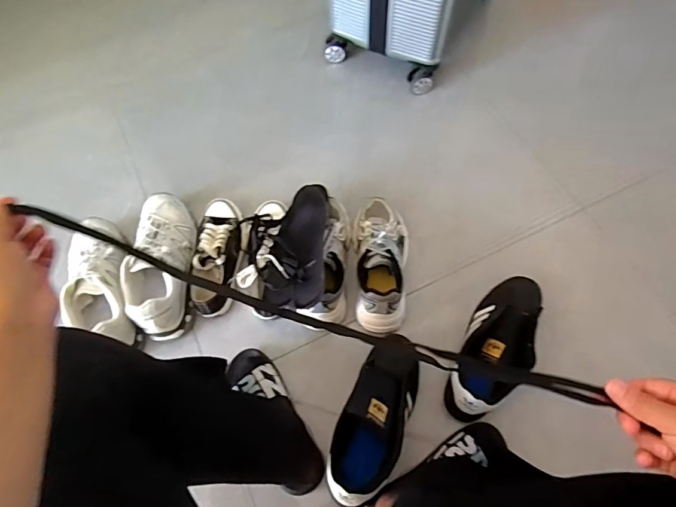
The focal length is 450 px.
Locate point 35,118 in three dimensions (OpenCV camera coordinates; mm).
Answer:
(-1096, -489, 1626)

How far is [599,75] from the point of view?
3.453 feet

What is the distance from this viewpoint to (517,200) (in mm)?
1039

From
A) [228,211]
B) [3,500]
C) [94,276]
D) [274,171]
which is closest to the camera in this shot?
[3,500]

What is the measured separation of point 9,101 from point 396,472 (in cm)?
174.9

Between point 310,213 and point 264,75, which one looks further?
point 264,75

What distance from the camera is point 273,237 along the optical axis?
2.869ft

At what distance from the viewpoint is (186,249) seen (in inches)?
35.04

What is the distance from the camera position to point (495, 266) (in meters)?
0.887

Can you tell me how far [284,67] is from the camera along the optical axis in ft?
4.111

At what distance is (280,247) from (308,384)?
260 mm

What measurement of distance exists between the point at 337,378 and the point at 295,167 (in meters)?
0.531

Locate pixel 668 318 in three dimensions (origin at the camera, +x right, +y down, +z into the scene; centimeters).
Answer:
(66.2, 13.0, 89.9)

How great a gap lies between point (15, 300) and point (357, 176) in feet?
2.766

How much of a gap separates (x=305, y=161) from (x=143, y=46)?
61.3cm

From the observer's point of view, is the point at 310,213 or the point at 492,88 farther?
the point at 492,88

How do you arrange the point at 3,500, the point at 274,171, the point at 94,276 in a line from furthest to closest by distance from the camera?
the point at 274,171 → the point at 94,276 → the point at 3,500

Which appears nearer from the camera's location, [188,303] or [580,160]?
[188,303]

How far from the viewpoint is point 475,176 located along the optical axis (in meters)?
1.084

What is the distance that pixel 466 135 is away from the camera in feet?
3.643

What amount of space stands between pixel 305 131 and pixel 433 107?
13.00 inches

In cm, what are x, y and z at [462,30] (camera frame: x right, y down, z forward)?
(32.1, -57.7, 116.1)

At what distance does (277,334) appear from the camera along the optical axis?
866 mm
